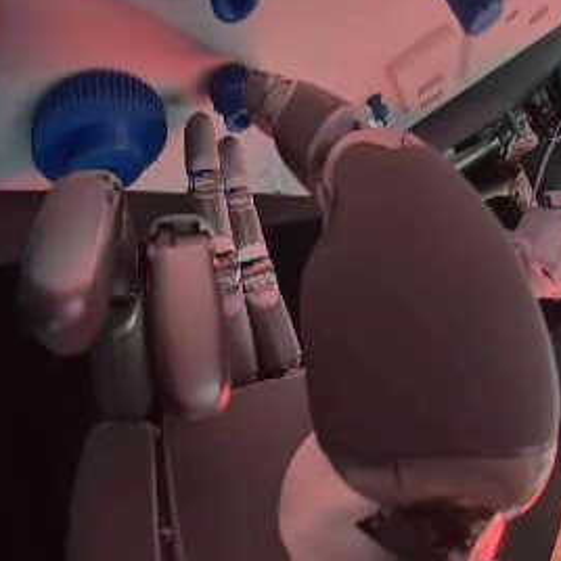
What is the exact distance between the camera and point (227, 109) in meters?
0.114

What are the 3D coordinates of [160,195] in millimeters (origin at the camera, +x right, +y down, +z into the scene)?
(-92, -48, 201)

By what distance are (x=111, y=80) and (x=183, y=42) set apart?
0.099 feet

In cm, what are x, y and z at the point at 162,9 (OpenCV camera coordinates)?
(-3.7, -6.2, 6.3)

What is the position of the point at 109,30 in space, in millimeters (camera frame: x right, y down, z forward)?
(-58, -62, 68)

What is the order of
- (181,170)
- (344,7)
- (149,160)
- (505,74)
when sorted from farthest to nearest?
(505,74)
(181,170)
(149,160)
(344,7)

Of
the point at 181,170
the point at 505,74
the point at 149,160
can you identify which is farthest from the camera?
the point at 505,74

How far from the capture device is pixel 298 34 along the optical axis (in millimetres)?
98

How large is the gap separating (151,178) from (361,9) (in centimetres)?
15.0

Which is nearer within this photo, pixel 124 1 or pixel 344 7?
pixel 124 1

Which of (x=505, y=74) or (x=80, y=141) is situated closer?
(x=80, y=141)

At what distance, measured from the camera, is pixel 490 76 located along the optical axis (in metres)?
0.238

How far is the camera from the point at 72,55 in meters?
0.069

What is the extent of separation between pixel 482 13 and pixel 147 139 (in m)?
0.135

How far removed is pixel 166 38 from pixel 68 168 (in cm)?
6.0

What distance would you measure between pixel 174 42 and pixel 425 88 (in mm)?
201

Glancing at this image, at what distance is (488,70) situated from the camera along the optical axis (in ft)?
0.709

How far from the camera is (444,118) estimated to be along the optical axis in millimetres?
323

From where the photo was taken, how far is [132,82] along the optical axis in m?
0.093

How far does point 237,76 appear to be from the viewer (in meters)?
0.109

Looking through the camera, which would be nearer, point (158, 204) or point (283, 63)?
point (283, 63)

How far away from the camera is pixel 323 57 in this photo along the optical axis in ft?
0.396
